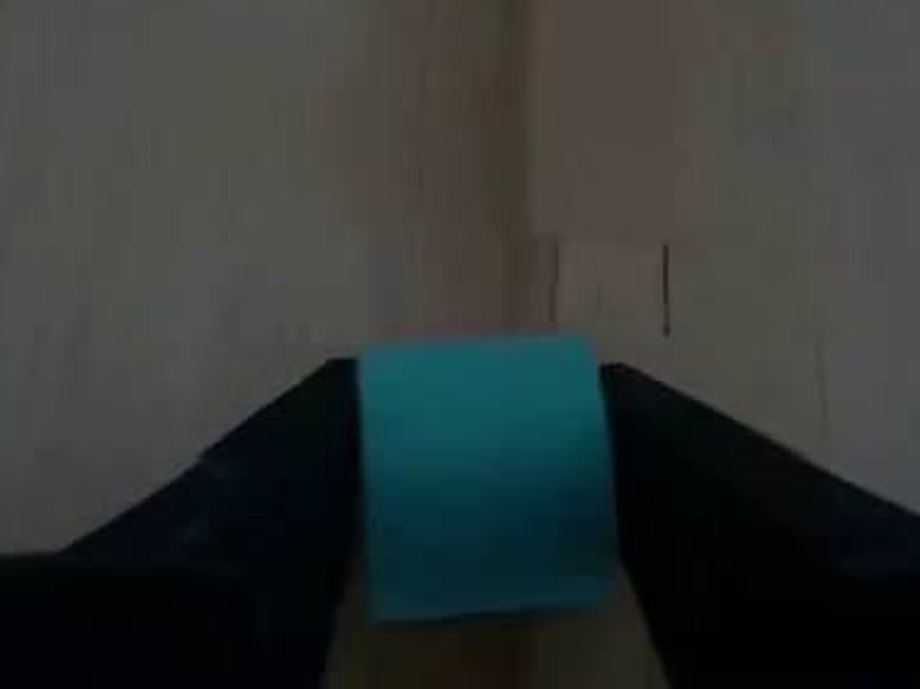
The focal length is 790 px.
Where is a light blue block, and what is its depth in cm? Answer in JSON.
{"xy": [491, 532], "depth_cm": 8.8}
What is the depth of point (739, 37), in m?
0.126
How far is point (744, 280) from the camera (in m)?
0.113
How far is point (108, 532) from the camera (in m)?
0.063
